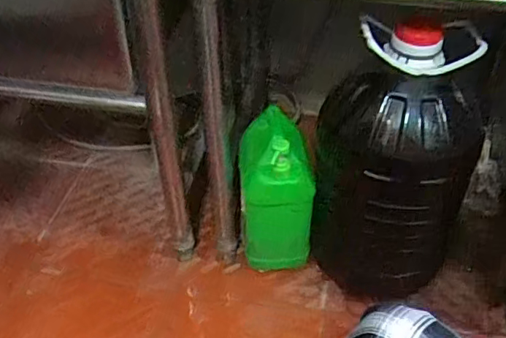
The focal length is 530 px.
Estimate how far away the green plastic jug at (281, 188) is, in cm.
96.2
